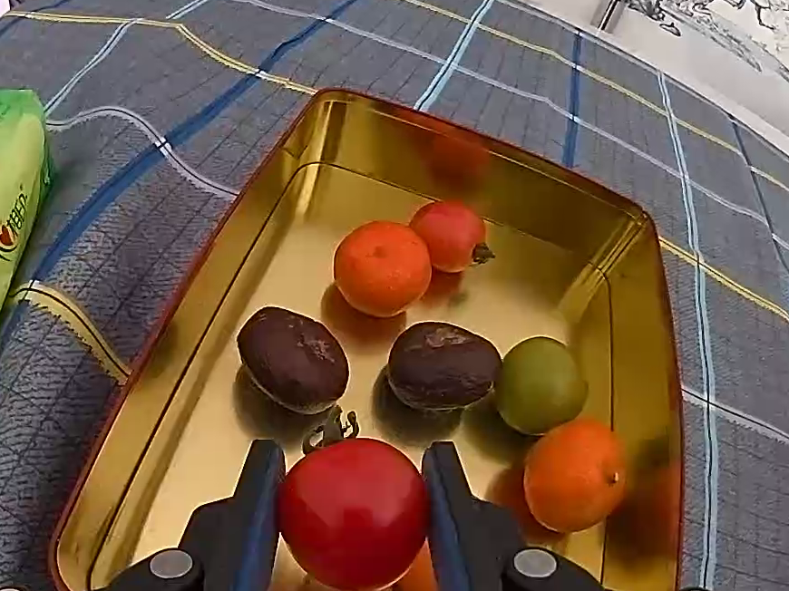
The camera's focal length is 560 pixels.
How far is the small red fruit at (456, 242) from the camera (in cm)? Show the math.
Physical span ~ 3.3 cm
Opposite edges: (434, 202), (470, 266)
Apparent span = sqrt((470 - 434)**2 + (266 - 202)**2) = 73 px
Distance = focal length * physical span / apparent span = 560 * 3.3 / 73 = 25.3 cm
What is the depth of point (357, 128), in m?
0.261
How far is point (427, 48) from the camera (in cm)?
40.4
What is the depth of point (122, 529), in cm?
16.0
